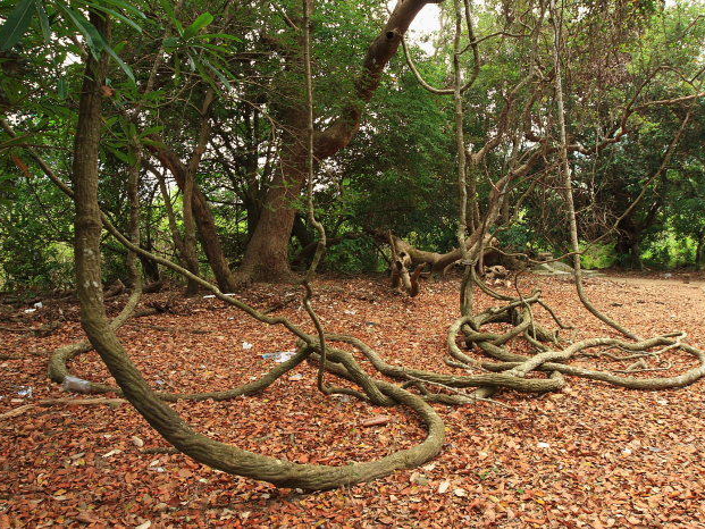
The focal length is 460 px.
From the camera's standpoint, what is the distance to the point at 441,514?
2079mm

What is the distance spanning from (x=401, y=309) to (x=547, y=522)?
190 inches

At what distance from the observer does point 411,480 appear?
2.34m

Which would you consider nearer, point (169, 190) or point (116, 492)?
point (116, 492)

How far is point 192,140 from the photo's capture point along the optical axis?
7697 mm

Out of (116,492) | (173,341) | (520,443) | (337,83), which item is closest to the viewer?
(116,492)

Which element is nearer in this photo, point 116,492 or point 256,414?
point 116,492

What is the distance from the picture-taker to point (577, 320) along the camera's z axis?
621 cm

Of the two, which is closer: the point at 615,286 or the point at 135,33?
the point at 135,33

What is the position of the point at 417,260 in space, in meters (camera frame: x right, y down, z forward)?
(1.33, -0.08, 9.31)

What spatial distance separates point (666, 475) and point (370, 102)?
23.7 ft

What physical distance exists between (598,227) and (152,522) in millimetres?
12624

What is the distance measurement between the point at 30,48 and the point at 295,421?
2.46 meters

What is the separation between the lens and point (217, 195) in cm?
996

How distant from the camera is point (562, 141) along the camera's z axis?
494 cm

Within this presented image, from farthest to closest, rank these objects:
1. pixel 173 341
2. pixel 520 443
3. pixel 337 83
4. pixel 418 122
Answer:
1. pixel 418 122
2. pixel 337 83
3. pixel 173 341
4. pixel 520 443

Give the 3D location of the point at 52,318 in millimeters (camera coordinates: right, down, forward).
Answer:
(-3562, 642, 5582)

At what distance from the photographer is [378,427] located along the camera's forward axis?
295 cm

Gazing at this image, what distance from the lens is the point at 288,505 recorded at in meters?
2.10

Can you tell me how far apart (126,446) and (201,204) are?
4.75 metres

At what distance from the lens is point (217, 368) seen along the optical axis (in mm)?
4037

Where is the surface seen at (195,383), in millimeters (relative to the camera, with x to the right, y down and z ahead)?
(-1224, 929, 3634)

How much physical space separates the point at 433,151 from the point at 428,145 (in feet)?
1.40
